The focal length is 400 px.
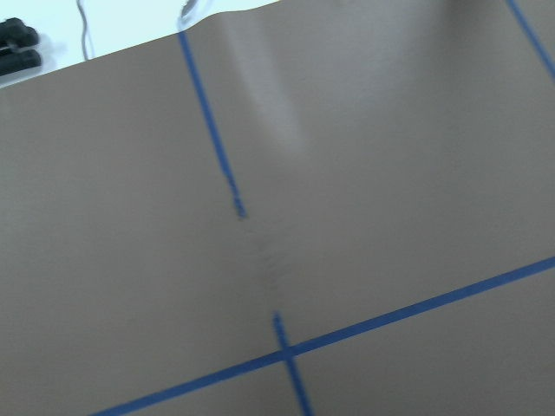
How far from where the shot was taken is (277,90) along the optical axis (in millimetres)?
477

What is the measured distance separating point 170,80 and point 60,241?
22.6 cm

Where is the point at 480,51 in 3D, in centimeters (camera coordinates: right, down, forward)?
(23.9, -18.8, 47.5)

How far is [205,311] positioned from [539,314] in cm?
33.4

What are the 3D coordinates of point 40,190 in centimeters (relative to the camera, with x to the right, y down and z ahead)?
(-27.3, -2.3, 46.3)

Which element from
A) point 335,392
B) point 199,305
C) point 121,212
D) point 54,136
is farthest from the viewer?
point 54,136

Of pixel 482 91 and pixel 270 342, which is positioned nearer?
pixel 270 342

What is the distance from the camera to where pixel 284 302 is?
415mm

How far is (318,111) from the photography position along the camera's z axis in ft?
1.53

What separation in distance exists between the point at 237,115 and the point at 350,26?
0.18 m

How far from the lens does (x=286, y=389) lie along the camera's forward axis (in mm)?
394

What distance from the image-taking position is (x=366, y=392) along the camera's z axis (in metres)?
0.39

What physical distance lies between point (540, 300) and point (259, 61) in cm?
40.1

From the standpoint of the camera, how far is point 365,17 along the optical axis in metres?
0.49

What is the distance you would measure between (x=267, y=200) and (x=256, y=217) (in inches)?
0.87

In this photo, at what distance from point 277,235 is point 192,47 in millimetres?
261

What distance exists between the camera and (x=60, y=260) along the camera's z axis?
0.44 metres

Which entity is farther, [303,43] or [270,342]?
[303,43]

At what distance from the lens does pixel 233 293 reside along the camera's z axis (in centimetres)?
42.0

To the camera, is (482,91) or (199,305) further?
(482,91)

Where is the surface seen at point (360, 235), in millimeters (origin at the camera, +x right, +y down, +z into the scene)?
(87, 26, 428)

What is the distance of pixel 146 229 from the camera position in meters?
0.44

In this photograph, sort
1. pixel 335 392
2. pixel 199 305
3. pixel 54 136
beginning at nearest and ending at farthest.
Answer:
pixel 335 392
pixel 199 305
pixel 54 136
